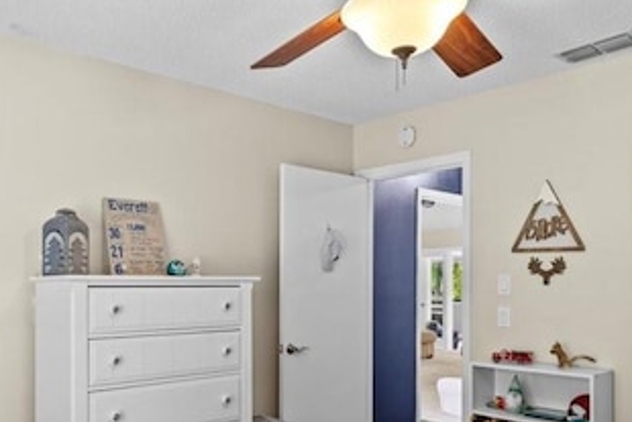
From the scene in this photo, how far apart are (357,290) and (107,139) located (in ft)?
6.16

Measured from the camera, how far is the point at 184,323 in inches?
113

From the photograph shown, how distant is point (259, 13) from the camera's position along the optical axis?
8.80 feet

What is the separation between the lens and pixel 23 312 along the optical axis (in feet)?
9.16

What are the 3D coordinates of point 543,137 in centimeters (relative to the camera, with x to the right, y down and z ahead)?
(118, -37, 356)

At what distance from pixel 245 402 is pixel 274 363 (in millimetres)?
728

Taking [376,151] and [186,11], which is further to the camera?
[376,151]

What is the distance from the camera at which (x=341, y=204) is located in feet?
13.6

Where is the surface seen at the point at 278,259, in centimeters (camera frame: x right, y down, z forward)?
(-24, 30, 388)

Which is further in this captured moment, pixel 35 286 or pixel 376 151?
pixel 376 151

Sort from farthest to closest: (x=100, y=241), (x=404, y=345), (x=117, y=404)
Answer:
(x=404, y=345), (x=100, y=241), (x=117, y=404)

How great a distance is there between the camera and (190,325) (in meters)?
2.89

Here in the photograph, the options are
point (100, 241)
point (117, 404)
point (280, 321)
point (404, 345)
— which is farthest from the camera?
point (404, 345)

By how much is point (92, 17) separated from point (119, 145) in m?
0.72

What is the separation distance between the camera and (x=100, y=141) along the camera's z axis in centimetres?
315

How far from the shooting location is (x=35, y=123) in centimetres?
292

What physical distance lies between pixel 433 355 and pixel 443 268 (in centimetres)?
120

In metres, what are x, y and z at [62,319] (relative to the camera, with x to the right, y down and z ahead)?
(-1.06, 0.45, 2.58)

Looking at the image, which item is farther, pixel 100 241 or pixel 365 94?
pixel 365 94

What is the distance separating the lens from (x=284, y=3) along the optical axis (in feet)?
8.53

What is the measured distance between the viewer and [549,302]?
341cm

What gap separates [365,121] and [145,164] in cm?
167

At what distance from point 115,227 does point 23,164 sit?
0.50 m
